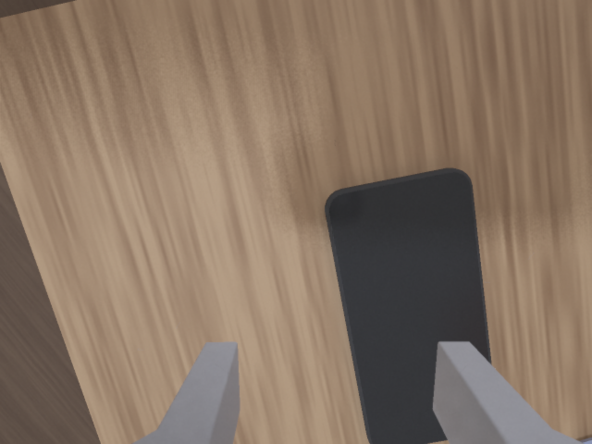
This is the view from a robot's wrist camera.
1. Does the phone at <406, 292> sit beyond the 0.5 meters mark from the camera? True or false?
false
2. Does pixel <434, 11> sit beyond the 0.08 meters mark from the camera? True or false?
true
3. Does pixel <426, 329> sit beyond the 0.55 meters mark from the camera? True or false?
false
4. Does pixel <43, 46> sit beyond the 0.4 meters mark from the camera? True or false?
false
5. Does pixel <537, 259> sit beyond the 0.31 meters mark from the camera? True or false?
false
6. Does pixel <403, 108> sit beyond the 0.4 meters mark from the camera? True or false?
false
